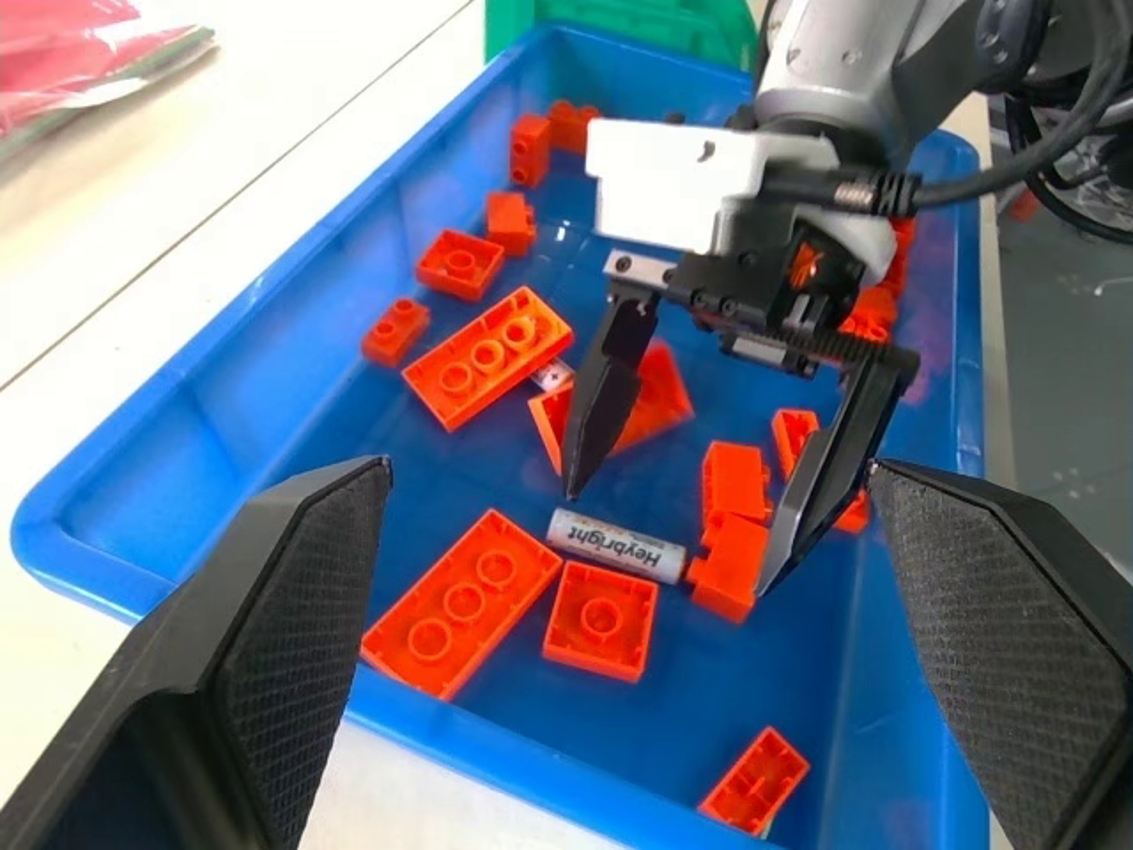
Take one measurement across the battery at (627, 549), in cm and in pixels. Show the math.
Real size ≈ 4.4 cm
Edge pixels: (549, 525), (682, 567)
Size in the image = √((682 - 549)² + (567 - 525)²) = 139 px
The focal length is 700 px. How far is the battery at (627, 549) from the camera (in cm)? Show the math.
Distance from the camera = focal length × real size / size in the image = 700 × 4.4 / 139 = 22.2 cm
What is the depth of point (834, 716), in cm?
20.6
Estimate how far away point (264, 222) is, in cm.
32.0
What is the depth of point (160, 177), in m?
0.33
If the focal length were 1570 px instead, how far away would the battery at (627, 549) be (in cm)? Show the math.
Distance from the camera = focal length × real size / size in the image = 1570 × 4.4 / 139 = 49.7 cm
